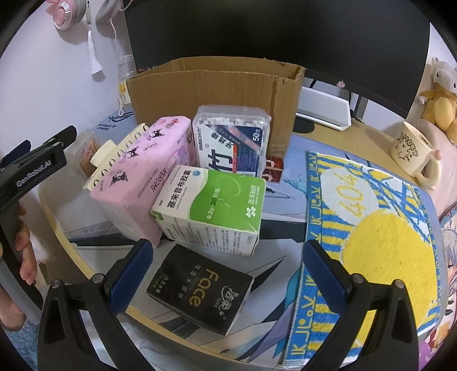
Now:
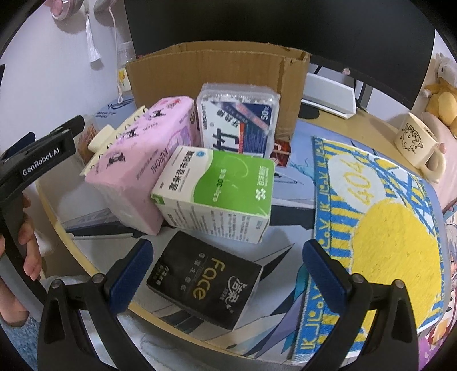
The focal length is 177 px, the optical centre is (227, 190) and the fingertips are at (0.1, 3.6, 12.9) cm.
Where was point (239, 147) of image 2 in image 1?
[233, 167]
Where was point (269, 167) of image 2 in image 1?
[260, 186]
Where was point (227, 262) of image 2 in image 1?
[220, 273]
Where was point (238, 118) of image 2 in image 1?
[231, 139]
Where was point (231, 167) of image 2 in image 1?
[224, 187]
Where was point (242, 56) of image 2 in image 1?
[236, 76]
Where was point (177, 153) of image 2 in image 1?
[175, 172]
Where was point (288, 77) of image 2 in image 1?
[280, 97]
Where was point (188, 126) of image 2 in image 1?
[185, 146]
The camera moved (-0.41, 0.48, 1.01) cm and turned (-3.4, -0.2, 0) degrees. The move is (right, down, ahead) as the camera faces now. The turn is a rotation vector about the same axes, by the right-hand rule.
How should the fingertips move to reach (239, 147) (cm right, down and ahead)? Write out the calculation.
Match in image 1: (233, 167)
Lens distortion: small
Without the rotation = (233, 167) rotated by (3.4, 0.2, 0) degrees = (234, 156)
Shift in y = 156 − 147 = 9 px, too small to triangulate
Depth ≈ 13.0 cm
Right of the camera = (x − centre x) × depth ÷ focal length = (239 − 227) × 13.0 ÷ 177 = 0.9 cm
Down from the camera = (y − centre y) × depth ÷ focal length = (147 − 190) × 13.0 ÷ 177 = -3.2 cm
Offset = (right, down, depth) − fingertips = (0.9, -3.2, 13.0) − (0.1, 3.6, 12.9) = (0.8, -6.8, 0.1) cm
If I closed now, would that point be between the fingertips? no
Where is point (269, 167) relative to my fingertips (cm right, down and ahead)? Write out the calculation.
Match in image 1: (260, 186)
Lens distortion: small
Without the rotation = (260, 186) rotated by (3.4, 0.2, 0) degrees = (261, 175)
Shift in x = 261 − 269 = -8 px, too small to triangulate
Depth ≈ 11.5 cm
Right of the camera = (x − centre x) × depth ÷ focal length = (269 − 227) × 11.5 ÷ 177 = 2.7 cm
Down from the camera = (y − centre y) × depth ÷ focal length = (167 − 190) × 11.5 ÷ 177 = -1.5 cm
Offset = (right, down, depth) − fingertips = (2.7, -1.5, 11.5) − (0.1, 3.6, 12.9) = (2.6, -5.1, -1.4) cm
If I closed now, would that point be between the fingertips? no
